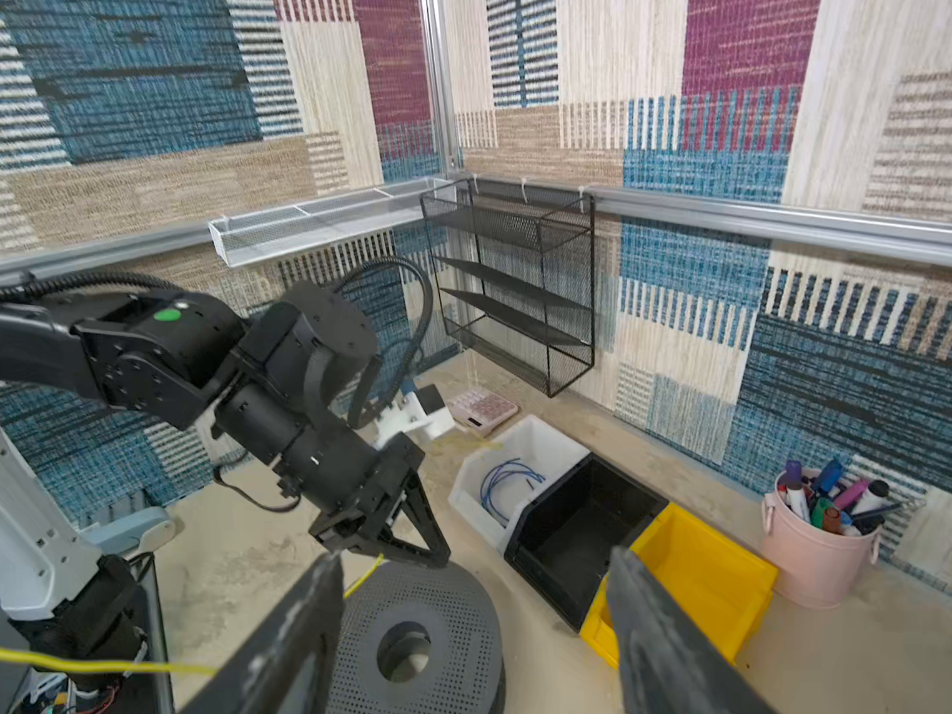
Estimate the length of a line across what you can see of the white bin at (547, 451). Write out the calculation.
Actual size ≈ 18.9 cm
Edges: (469, 523), (550, 427)
Apparent size = √((550 − 469)² + (523 − 427)²) = 126 px
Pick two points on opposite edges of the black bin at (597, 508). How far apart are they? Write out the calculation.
Actual size ≈ 18.5 cm
Edges: (537, 590), (620, 471)
Apparent size = √((620 − 537)² + (590 − 471)²) = 145 px
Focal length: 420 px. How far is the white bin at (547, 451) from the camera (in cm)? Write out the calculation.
Distance from the camera = focal length × actual size / apparent size = 420 × 18.9 / 126 = 63.0 cm
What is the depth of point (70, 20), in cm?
54.1
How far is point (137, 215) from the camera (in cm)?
64.2
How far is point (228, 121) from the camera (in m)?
0.679
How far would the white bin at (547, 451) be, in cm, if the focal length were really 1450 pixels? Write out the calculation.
Distance from the camera = focal length × actual size / apparent size = 1450 × 18.9 / 126 = 217.5 cm
